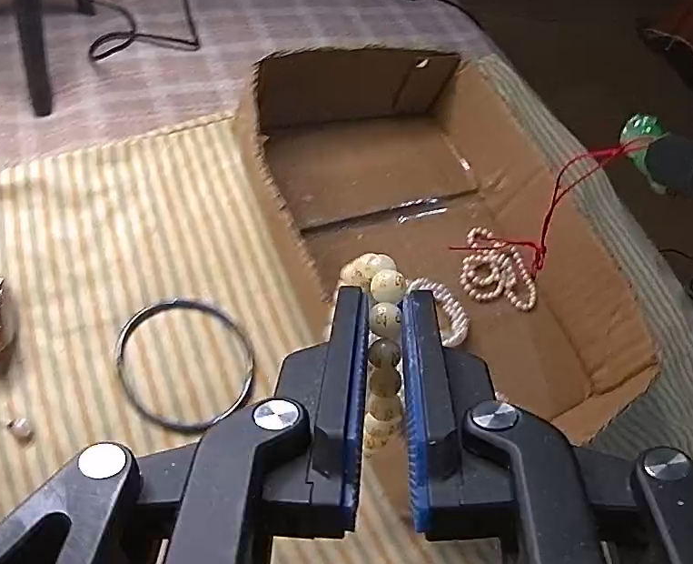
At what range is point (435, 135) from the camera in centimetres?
40.2

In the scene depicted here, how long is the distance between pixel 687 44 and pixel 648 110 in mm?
378

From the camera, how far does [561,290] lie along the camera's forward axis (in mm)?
349

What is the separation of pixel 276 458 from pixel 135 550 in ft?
0.090

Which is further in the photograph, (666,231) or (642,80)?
(642,80)

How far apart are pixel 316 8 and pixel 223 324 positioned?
308 millimetres

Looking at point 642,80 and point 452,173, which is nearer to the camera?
point 452,173

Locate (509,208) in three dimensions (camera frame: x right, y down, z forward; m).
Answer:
(0.112, -0.048, 0.371)

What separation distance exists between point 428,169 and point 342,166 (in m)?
0.064

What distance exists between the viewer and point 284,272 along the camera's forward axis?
0.317 m

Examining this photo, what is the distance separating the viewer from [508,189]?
1.212 feet

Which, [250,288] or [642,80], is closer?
[250,288]

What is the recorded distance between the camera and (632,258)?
0.415m

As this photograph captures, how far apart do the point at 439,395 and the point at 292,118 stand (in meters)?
0.299

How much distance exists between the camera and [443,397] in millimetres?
91

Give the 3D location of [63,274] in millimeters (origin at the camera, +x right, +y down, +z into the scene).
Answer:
(-152, 2, 275)

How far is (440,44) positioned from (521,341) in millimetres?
295

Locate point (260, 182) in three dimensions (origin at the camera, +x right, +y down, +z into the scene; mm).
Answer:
(-45, -51, 287)

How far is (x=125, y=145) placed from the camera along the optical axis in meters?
0.324

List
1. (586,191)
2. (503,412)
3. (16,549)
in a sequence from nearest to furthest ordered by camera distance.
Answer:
(16,549) < (503,412) < (586,191)

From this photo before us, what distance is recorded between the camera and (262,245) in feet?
1.058

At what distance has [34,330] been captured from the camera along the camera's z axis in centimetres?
25.7

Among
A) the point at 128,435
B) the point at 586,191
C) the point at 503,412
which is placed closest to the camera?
the point at 503,412
